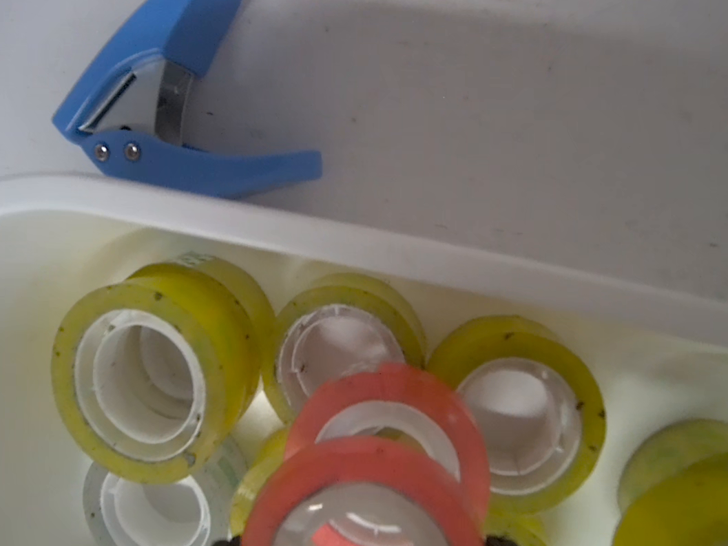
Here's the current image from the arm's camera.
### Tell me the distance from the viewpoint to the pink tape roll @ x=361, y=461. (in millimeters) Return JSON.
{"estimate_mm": 81}

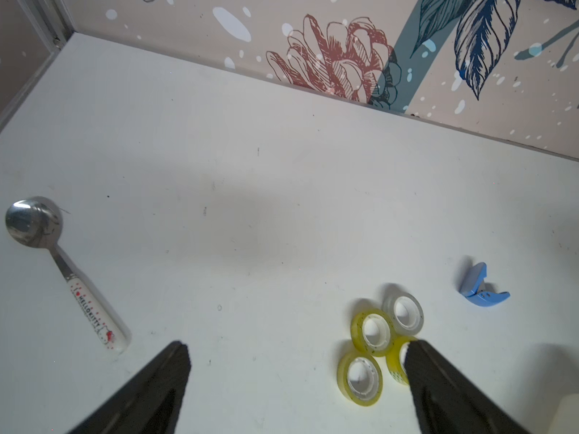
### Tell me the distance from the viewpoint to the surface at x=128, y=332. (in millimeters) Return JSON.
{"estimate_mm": 243}

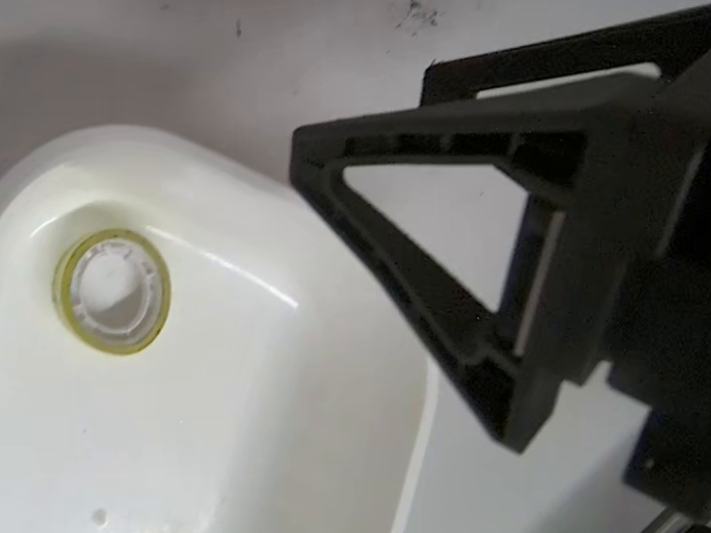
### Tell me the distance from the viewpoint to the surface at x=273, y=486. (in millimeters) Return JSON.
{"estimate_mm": 287}

